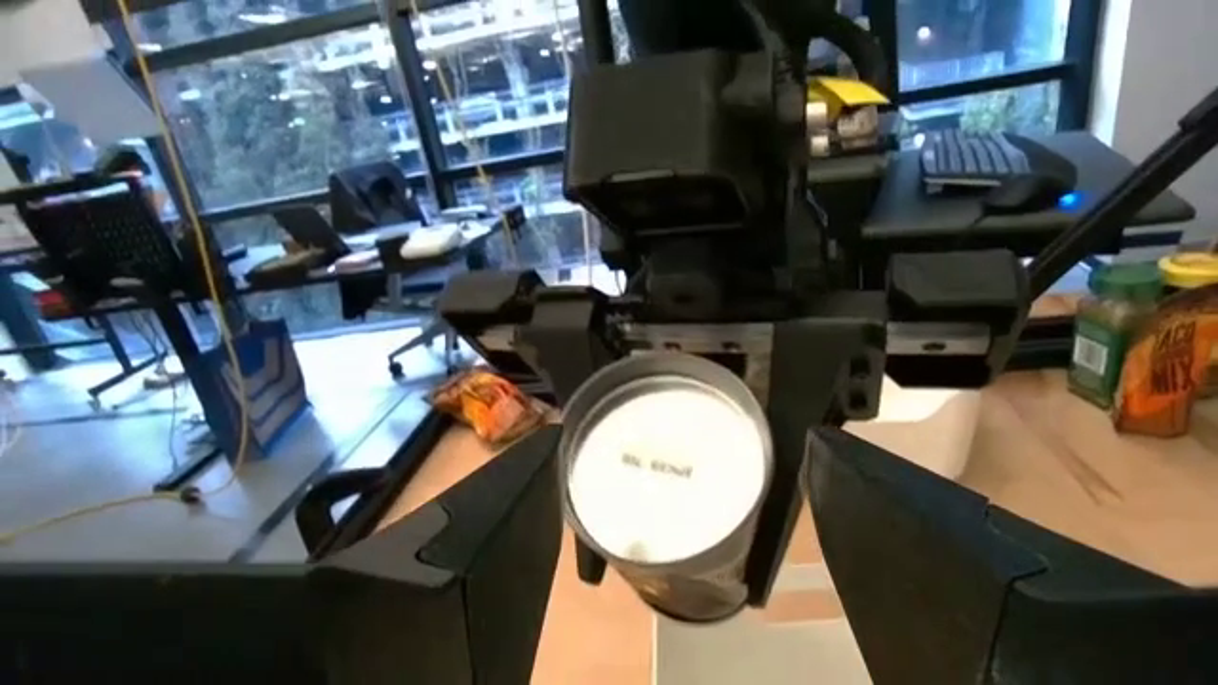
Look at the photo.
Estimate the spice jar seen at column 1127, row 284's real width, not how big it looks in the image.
0.043m
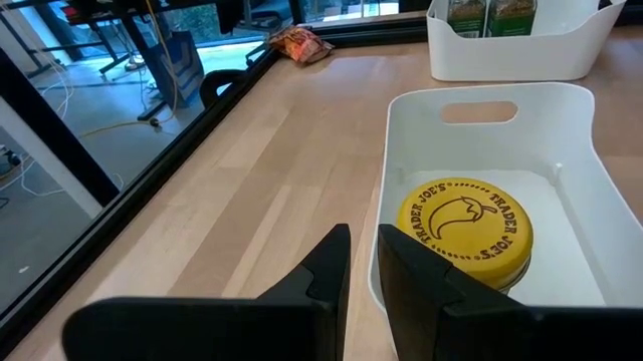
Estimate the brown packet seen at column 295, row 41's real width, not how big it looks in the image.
0.060m
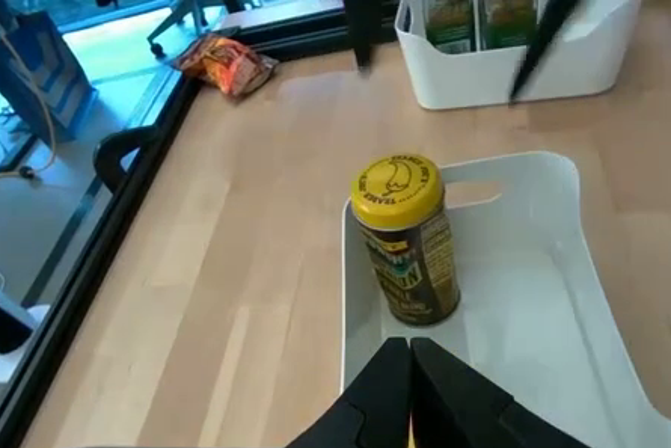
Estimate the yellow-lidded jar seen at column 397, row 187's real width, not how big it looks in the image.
0.047m
